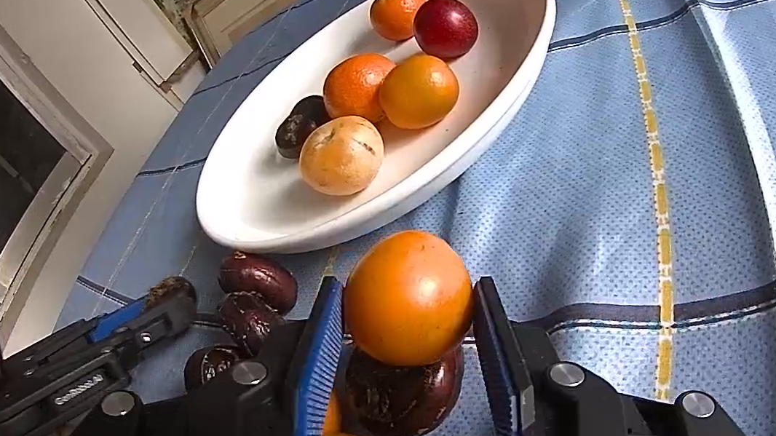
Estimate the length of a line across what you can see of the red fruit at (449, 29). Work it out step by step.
Physical size ~ 3.9 cm
Edges: (414, 18), (476, 37)
Apparent size = sqrt((476 - 414)**2 + (37 - 18)**2) = 65 px
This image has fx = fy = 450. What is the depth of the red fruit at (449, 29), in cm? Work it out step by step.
Depth = focal length * physical size / apparent size = 450 * 3.9 / 65 = 27.0 cm
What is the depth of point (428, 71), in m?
0.22
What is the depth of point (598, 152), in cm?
17.8
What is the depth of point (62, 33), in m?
1.06
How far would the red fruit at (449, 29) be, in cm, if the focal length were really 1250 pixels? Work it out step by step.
Depth = focal length * physical size / apparent size = 1250 * 3.9 / 65 = 75.0 cm
